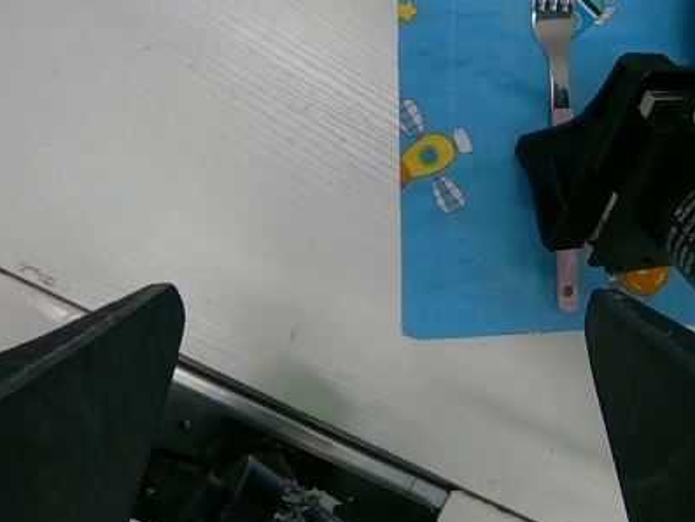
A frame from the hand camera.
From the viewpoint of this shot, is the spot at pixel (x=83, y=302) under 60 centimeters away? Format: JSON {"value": true}
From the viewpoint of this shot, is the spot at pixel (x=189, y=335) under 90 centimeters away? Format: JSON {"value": true}
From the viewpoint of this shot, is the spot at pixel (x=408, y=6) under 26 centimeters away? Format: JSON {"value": false}
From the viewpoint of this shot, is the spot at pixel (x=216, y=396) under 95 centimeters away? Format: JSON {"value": true}
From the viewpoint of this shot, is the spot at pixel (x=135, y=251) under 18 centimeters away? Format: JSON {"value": false}
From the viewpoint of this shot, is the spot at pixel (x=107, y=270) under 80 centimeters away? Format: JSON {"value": true}
